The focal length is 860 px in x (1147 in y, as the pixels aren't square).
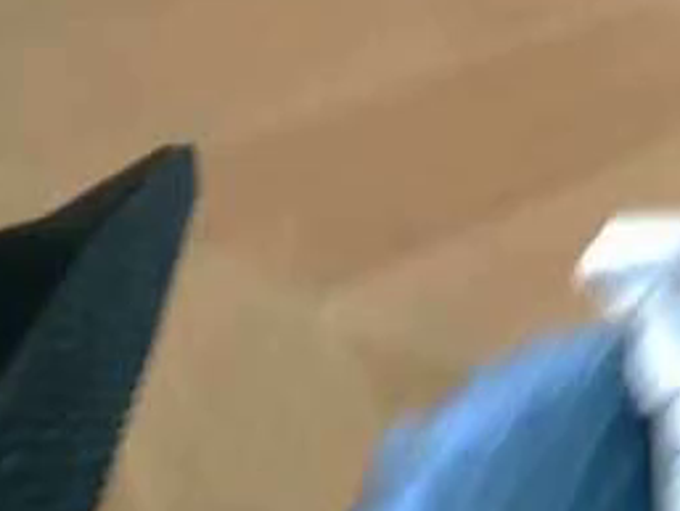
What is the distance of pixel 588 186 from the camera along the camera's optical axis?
67.3 cm

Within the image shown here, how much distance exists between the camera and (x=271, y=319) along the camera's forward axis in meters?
0.593

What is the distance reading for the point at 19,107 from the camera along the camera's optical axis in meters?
0.696

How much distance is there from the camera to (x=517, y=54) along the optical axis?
765mm

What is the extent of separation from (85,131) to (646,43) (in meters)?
0.504

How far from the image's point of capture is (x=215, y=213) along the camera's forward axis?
2.110 feet

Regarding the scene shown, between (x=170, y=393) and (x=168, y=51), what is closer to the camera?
(x=170, y=393)

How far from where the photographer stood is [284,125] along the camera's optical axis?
69.7cm

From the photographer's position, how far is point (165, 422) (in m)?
0.548

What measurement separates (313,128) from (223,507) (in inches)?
10.35

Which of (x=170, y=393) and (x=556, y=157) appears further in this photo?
(x=556, y=157)

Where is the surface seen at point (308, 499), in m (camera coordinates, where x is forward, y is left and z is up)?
(0.523, 0.017, -0.108)

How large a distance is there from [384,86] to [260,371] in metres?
0.247

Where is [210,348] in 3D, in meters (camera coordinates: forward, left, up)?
(0.579, 0.083, -0.045)

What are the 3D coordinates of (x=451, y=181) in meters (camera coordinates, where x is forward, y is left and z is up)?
(0.672, -0.090, 0.044)

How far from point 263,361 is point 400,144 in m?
0.195

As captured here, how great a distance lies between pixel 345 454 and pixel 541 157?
0.877 ft

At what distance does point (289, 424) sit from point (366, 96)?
0.833 ft

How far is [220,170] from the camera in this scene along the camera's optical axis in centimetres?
66.7

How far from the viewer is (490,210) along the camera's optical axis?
0.654 metres
